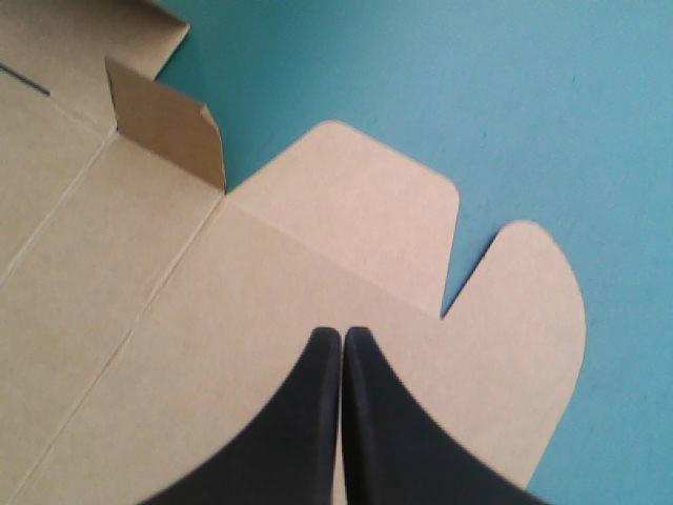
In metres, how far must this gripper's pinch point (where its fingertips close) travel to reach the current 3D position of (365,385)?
0.032

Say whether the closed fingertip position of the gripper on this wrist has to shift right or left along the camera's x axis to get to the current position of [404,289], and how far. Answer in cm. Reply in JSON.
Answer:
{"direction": "right", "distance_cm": 4.9}

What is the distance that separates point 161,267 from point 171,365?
0.069 m

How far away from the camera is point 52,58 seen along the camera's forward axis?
410 millimetres

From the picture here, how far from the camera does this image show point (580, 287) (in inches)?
14.90

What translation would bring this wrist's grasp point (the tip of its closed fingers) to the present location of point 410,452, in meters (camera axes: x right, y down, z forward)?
(0.009, -0.001, -0.051)

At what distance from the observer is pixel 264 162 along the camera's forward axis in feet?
1.299

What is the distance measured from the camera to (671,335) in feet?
1.218

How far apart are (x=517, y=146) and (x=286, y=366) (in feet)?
0.786

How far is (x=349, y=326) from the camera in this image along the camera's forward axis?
1.213ft

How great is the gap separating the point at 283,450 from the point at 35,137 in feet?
1.327

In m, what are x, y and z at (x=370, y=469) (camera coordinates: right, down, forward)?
(0.005, 0.031, 0.067)

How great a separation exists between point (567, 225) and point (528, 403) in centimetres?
13.2

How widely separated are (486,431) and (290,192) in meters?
0.217

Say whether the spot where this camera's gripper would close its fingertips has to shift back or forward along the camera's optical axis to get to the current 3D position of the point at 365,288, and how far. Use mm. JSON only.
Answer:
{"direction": "forward", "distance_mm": 254}

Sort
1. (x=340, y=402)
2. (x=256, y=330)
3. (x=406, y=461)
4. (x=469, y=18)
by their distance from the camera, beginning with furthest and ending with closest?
(x=469, y=18)
(x=256, y=330)
(x=340, y=402)
(x=406, y=461)

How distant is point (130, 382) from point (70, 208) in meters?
0.134

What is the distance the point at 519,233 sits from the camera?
1.270 ft

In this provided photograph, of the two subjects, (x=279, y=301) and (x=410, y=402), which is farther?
(x=279, y=301)

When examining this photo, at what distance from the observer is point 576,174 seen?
39.8 centimetres

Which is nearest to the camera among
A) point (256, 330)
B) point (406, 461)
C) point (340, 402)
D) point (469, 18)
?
point (406, 461)

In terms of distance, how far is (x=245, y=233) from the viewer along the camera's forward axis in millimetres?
384

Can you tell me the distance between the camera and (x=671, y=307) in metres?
0.376

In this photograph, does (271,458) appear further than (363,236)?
No

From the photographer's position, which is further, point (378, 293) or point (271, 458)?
point (378, 293)

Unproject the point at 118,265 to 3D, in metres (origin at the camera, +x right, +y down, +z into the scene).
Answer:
(-0.156, 0.027, 0.377)

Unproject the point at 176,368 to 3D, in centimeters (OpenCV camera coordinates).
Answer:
(-11.0, 9.7, 36.1)
